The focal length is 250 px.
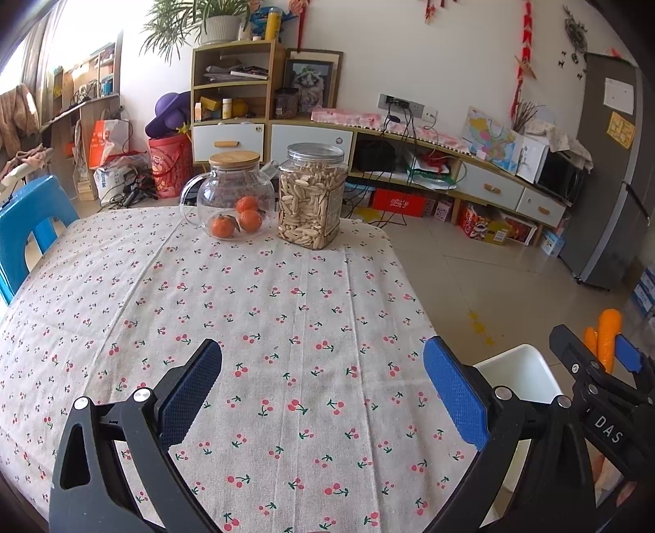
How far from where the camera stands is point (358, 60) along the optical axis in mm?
969

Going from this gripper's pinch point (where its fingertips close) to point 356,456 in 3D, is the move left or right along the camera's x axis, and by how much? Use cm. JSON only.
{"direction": "right", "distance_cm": 3.0}

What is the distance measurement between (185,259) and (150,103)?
59.89 inches

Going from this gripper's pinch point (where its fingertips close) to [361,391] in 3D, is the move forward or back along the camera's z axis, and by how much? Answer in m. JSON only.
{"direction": "forward", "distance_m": 0.095}

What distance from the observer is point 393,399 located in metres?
0.220

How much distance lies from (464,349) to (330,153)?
65.7 cm

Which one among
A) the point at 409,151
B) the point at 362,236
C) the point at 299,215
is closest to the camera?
the point at 299,215

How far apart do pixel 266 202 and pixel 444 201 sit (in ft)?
3.868

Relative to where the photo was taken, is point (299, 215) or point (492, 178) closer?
point (299, 215)

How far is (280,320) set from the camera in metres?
0.286

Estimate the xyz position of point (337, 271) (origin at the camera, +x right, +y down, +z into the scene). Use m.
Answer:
(0.022, -0.001, 0.363)

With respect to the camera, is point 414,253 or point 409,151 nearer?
point 414,253

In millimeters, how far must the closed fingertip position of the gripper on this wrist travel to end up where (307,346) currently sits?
141

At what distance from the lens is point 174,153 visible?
105.8cm

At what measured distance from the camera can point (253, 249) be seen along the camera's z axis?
0.379 metres

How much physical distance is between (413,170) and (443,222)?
1.197 feet

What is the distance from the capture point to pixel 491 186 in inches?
42.49

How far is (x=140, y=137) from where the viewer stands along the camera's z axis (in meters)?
1.167

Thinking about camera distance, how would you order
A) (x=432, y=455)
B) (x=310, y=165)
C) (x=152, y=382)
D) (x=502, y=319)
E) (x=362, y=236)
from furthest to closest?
(x=502, y=319), (x=362, y=236), (x=310, y=165), (x=152, y=382), (x=432, y=455)

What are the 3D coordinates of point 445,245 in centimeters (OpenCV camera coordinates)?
(58.2, -12.4, 109.5)

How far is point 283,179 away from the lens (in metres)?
0.349

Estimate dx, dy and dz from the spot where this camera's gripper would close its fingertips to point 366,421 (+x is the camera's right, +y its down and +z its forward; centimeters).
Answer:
(4.1, 10.3, 7.1)

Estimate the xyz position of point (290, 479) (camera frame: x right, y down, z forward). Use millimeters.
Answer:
(-26, 168, 153)

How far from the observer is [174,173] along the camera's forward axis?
1.122m

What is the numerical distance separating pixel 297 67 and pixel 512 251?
1574 mm

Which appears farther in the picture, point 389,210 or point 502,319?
point 389,210

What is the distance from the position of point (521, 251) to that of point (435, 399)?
1.502 m
